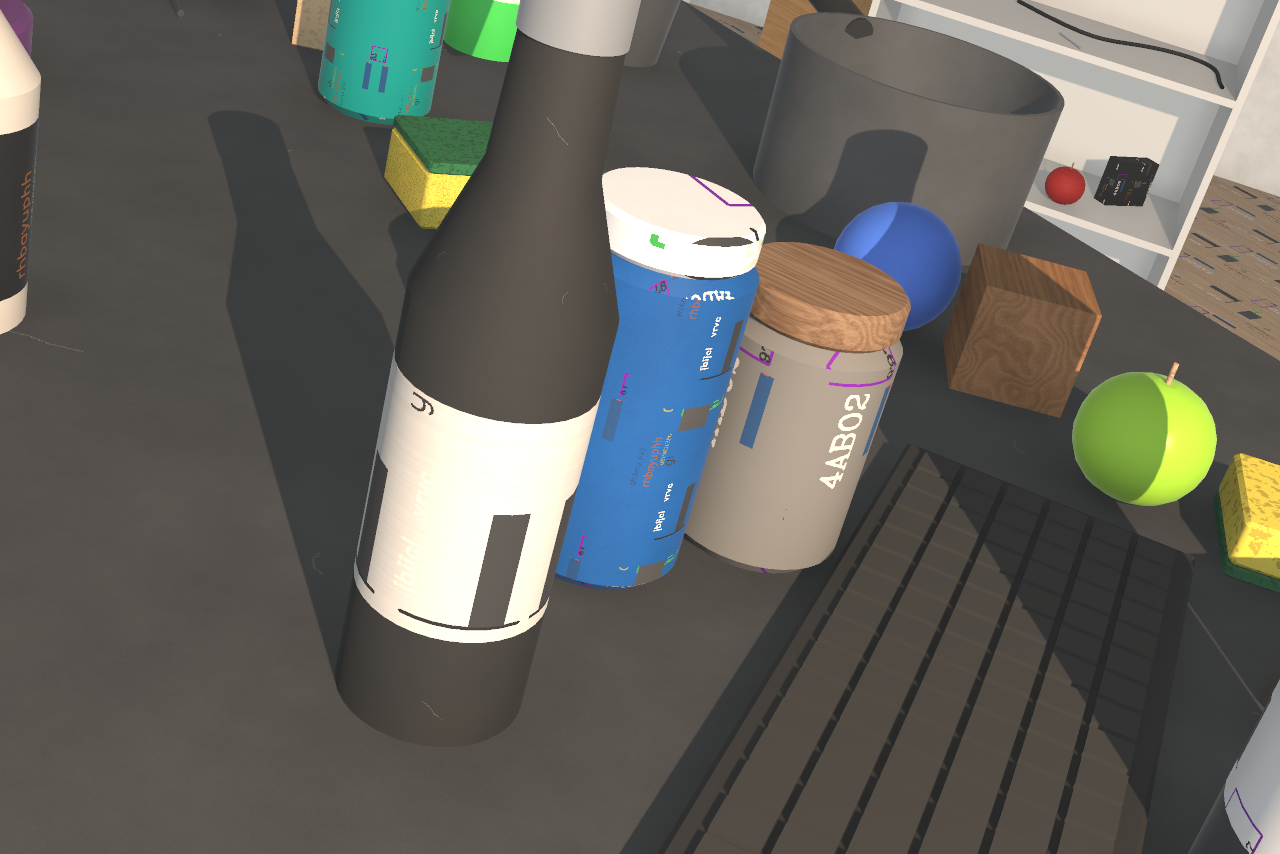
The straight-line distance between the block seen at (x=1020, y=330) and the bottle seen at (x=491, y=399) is seventeen inches.
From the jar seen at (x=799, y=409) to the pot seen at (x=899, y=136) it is fifteen inches.
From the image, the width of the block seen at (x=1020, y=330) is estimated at three inches.
